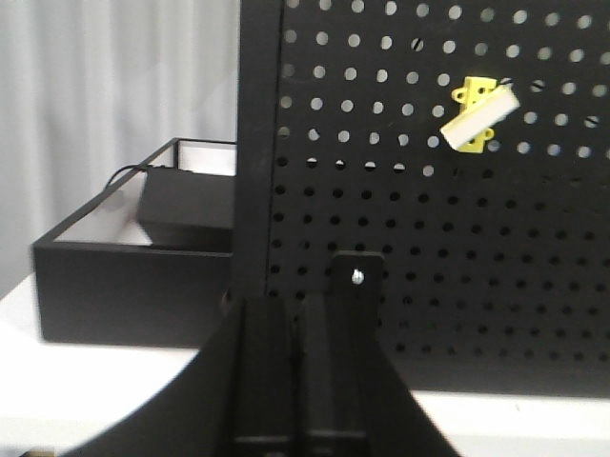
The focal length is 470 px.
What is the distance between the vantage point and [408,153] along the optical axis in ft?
0.826

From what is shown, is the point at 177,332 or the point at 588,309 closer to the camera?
the point at 588,309

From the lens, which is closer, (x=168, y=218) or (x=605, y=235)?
(x=605, y=235)

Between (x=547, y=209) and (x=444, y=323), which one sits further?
(x=444, y=323)

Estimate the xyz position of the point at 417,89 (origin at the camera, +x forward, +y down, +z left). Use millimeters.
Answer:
(241, -61, -63)

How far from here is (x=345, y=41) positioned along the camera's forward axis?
9.22 inches

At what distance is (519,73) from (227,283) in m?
0.210

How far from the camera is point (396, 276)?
0.275 metres

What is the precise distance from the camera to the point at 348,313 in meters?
0.100

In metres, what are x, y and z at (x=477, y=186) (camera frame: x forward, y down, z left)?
(0.257, -0.012, -0.100)

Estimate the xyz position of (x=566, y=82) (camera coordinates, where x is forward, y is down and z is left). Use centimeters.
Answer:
(24.1, -6.4, -13.9)

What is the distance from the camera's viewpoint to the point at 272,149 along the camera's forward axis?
24.9cm

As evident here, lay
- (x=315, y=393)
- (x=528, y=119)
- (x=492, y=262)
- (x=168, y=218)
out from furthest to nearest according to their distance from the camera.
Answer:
(x=168, y=218)
(x=492, y=262)
(x=528, y=119)
(x=315, y=393)

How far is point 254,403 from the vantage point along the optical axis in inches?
2.94

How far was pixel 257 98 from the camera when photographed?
241 mm

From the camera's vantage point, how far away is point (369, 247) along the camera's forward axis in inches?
10.57

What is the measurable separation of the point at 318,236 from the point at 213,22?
777 millimetres

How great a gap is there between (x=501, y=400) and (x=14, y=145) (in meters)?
1.012

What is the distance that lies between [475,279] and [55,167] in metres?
0.944

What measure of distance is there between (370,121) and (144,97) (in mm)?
832

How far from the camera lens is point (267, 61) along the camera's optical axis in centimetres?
23.6

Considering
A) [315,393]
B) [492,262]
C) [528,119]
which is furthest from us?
[492,262]

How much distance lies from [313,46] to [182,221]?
14.3cm
